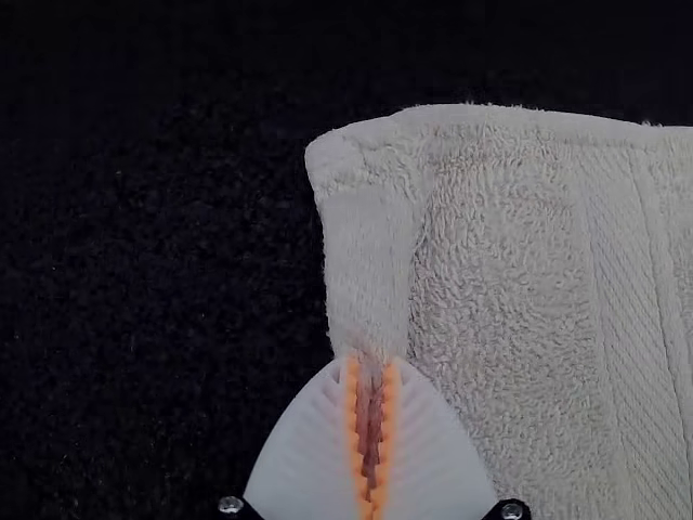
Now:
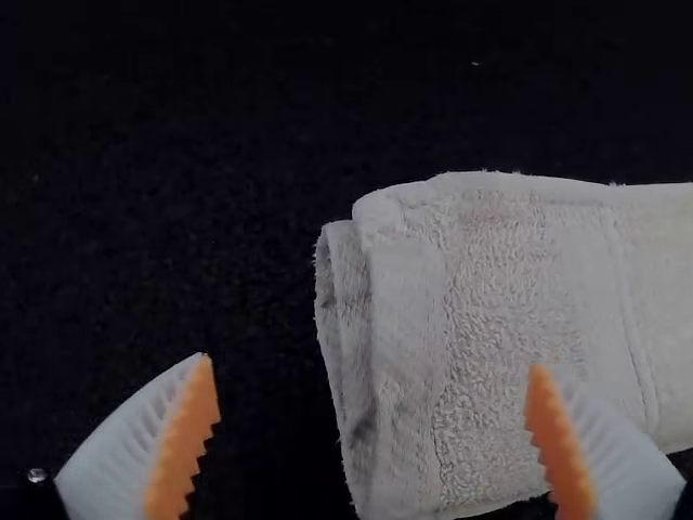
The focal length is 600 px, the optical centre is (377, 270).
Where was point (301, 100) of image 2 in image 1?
out of view
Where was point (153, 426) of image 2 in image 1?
moved
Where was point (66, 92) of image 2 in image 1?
out of view
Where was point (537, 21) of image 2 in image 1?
out of view
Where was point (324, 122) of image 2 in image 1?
out of view
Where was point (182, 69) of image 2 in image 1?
out of view
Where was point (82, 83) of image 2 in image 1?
out of view
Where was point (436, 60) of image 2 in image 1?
out of view
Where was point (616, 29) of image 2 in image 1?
out of view
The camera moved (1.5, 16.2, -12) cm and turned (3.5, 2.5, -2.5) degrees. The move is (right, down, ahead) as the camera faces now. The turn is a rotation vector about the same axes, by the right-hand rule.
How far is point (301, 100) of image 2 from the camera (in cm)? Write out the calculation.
Same point in image 1: out of view, so can't triangulate
Depth by eye ~ 20.5 cm
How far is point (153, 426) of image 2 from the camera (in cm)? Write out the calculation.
Same point in image 1: it moved, so can't triangulate
Depth by eye ~ 9.5 cm
